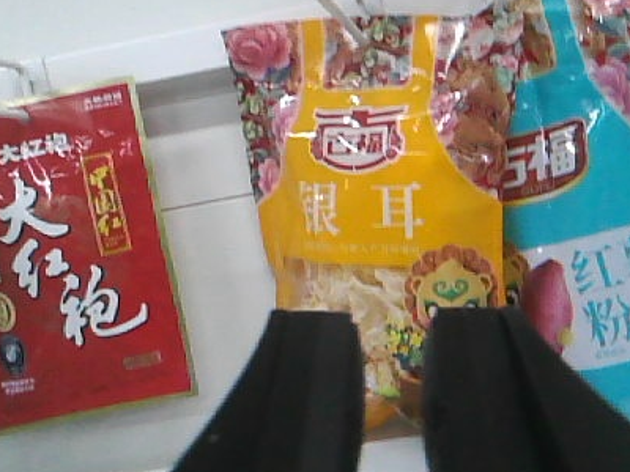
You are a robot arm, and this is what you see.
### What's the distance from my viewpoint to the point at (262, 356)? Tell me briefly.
From where the picture was taken, the point at (262, 356) is about 4.2 in away.

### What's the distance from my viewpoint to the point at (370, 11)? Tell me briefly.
From where the picture was taken, the point at (370, 11) is about 20.0 in away.

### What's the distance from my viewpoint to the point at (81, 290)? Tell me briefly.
From where the picture was taken, the point at (81, 290) is about 21.6 in away.

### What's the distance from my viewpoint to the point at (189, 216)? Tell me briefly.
From where the picture was taken, the point at (189, 216) is about 22.9 in away.

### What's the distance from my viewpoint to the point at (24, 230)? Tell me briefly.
From where the picture was taken, the point at (24, 230) is about 21.6 in away.

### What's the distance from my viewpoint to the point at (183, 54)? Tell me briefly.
From where the picture was taken, the point at (183, 54) is about 21.0 in away.

